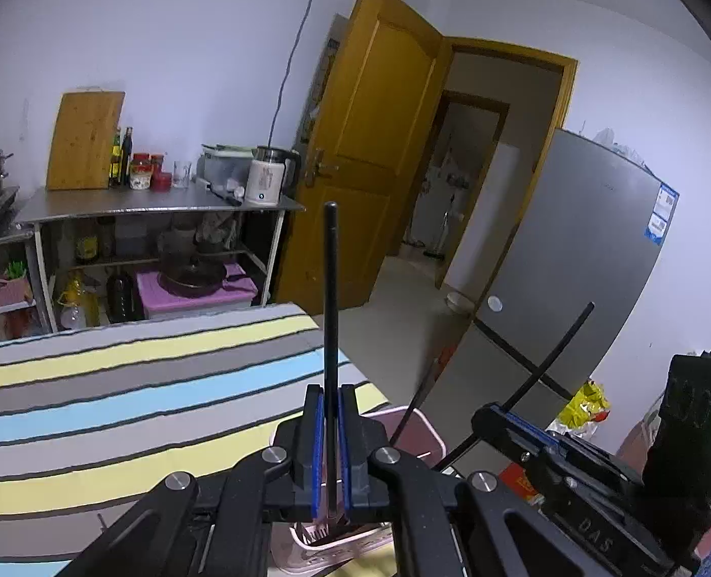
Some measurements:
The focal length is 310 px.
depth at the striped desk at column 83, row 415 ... 0.26 metres
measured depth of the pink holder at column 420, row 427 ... 0.28 metres
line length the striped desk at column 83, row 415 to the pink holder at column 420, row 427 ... 0.41 metres
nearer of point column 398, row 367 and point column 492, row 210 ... point column 398, row 367
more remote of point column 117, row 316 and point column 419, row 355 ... point column 419, row 355
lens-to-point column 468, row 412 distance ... 1.14 metres
